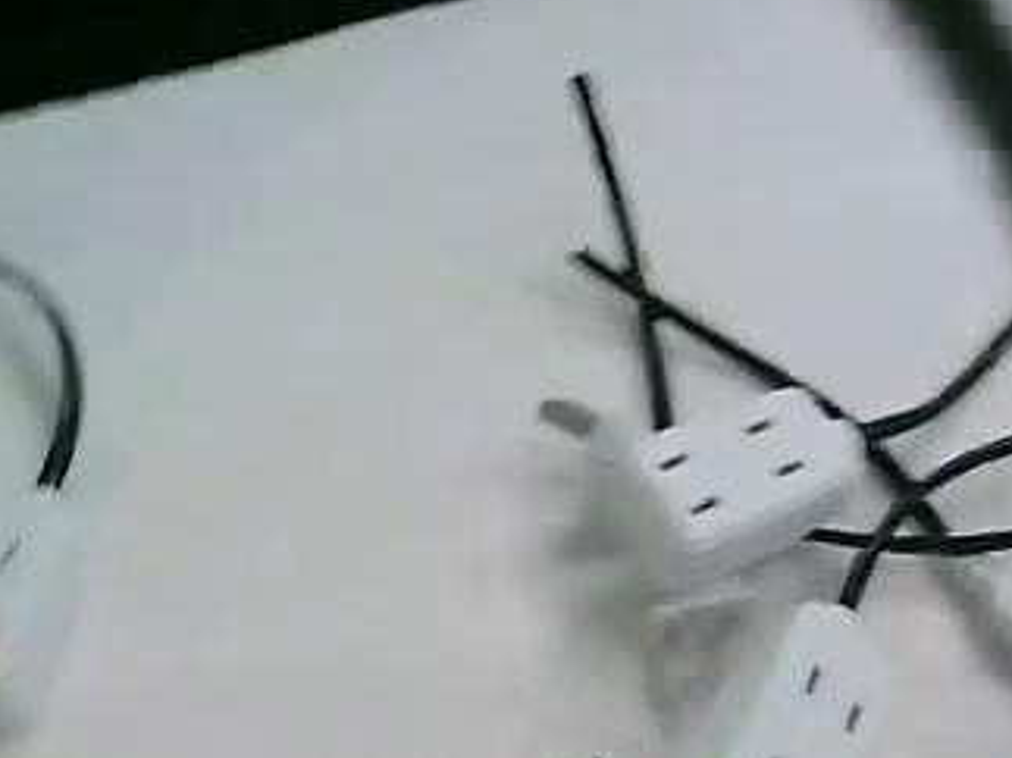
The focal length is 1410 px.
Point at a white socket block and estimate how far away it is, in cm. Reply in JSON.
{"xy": [722, 490], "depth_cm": 29.1}
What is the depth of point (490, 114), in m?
0.423
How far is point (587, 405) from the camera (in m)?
0.351
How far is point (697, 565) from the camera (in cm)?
28.9
